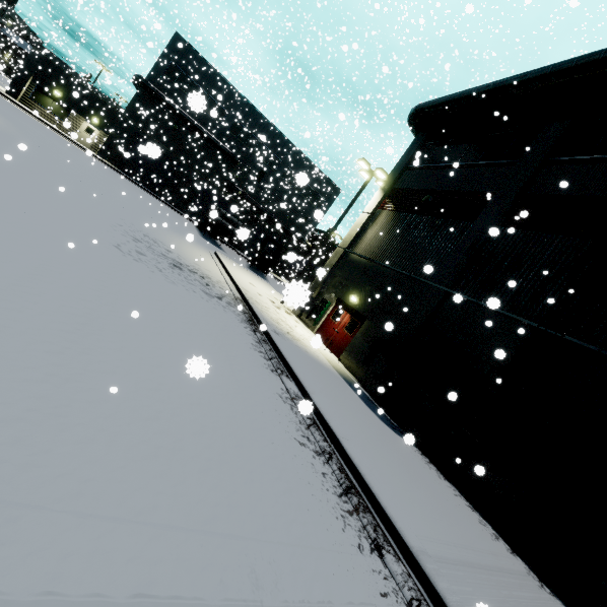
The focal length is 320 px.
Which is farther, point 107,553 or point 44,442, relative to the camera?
point 44,442

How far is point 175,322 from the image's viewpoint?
732 cm

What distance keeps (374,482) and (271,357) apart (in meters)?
4.52

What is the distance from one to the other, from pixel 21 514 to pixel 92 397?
1.53m

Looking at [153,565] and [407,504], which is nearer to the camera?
[153,565]

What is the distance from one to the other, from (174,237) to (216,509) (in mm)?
17708

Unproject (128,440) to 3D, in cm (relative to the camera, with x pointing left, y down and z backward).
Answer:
(187, 145, -352)

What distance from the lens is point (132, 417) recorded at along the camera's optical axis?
386 cm

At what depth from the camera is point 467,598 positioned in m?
4.37

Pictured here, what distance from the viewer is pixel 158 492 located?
3173 mm

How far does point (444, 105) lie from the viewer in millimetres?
16294

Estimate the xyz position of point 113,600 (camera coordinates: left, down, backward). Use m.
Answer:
(1.28, 1.99, -2.23)

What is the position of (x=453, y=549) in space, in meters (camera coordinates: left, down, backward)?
(-2.47, 4.05, -5.36)

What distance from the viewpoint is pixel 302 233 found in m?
45.3

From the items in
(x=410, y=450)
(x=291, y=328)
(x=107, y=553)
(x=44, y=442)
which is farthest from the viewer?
(x=291, y=328)

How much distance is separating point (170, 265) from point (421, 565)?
1107 cm

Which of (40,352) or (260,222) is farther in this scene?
(260,222)

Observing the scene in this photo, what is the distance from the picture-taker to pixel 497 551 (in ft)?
21.3

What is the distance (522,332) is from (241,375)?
5774mm

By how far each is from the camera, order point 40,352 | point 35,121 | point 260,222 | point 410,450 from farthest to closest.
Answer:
point 260,222, point 35,121, point 410,450, point 40,352

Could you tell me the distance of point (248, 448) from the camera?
15.6 feet

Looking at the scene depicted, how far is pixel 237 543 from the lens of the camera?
321cm

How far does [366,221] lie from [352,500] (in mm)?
15994
